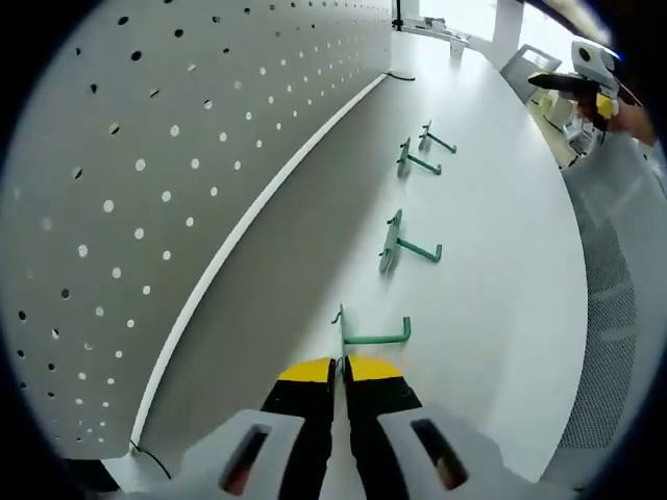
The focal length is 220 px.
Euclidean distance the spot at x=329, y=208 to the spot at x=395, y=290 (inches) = 3
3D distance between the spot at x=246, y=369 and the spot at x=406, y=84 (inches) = 18
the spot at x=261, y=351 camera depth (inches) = 5
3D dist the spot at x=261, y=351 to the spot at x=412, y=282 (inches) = 4
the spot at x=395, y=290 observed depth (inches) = 6
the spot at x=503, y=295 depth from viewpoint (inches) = 5
